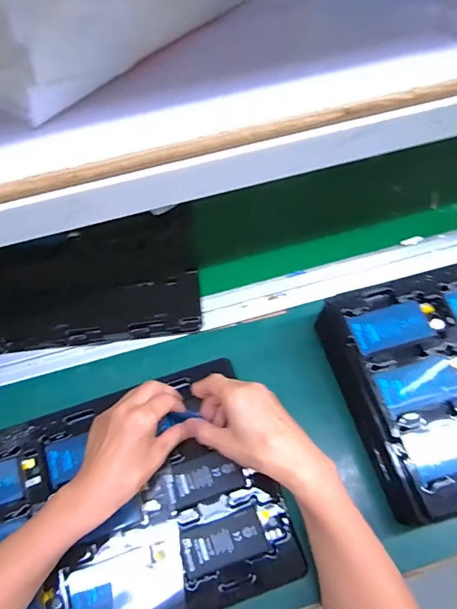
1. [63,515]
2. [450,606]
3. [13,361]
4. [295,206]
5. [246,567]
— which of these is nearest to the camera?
[63,515]

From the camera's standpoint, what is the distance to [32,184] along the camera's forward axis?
11.82 inches

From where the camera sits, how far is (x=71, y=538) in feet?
1.113

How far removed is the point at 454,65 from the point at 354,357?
25.8cm

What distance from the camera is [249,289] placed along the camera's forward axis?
1.747ft

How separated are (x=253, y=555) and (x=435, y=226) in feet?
1.492

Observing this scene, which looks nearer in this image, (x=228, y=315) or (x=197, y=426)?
(x=197, y=426)

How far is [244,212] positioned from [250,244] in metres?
0.045

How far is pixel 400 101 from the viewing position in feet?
1.151

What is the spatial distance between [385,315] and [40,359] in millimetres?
388

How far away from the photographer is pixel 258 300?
0.527 meters

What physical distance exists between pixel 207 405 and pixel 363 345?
0.170 metres

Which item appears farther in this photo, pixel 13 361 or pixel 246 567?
pixel 13 361

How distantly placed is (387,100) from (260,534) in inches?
15.47

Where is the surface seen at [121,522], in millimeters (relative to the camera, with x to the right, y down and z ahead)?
(-103, 210, 386)

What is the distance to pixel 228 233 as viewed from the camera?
612 millimetres

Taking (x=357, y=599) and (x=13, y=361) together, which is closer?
(x=357, y=599)

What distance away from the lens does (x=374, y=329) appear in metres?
0.436

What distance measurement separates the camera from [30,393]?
465 millimetres

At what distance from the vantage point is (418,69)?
355 mm

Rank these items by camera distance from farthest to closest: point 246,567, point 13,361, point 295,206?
point 295,206 > point 13,361 > point 246,567

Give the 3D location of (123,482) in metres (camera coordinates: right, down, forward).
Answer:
(-0.092, 0.157, 0.356)

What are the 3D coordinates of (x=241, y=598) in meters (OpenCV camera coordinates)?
(0.012, 0.268, 0.363)
